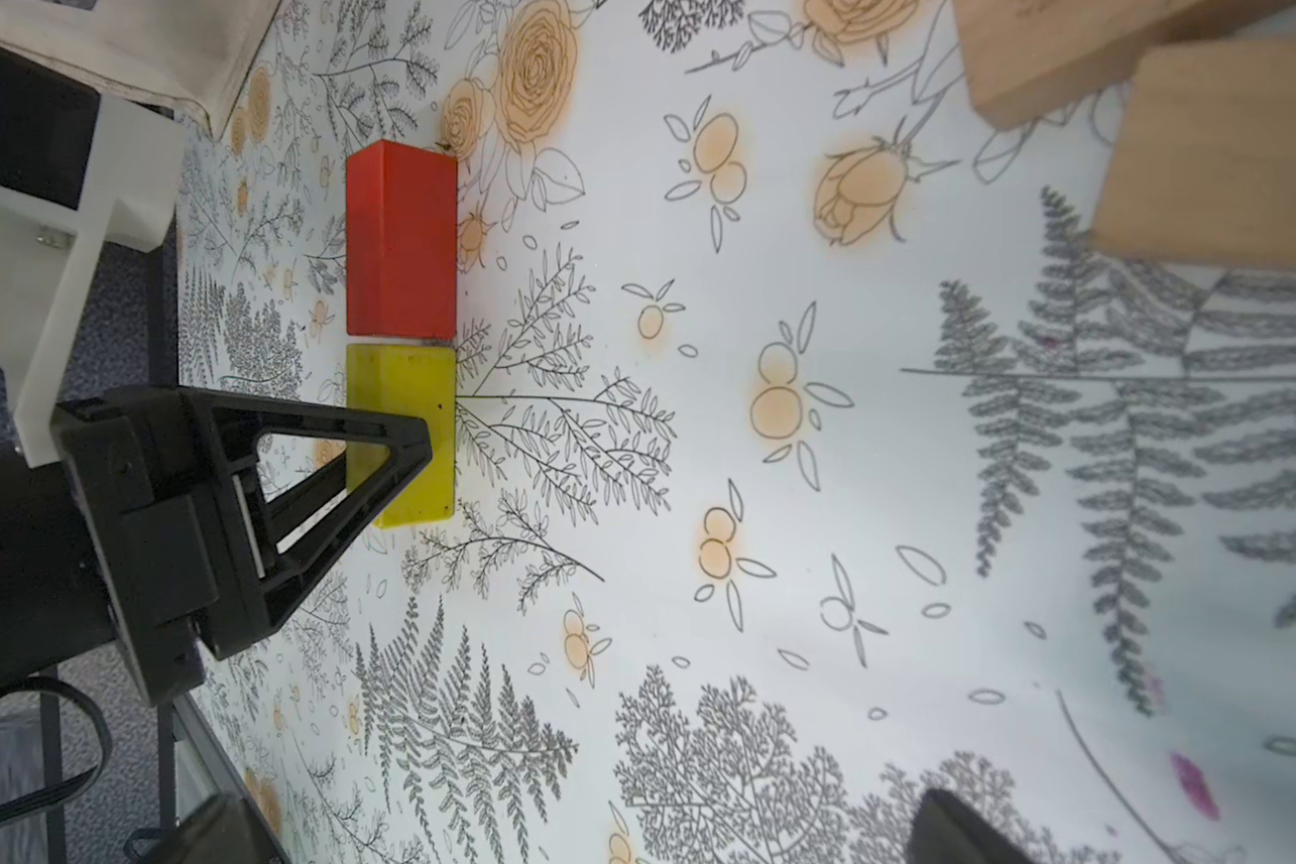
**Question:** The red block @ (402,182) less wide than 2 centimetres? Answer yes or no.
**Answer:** No

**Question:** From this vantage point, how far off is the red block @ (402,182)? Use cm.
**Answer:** 22.8

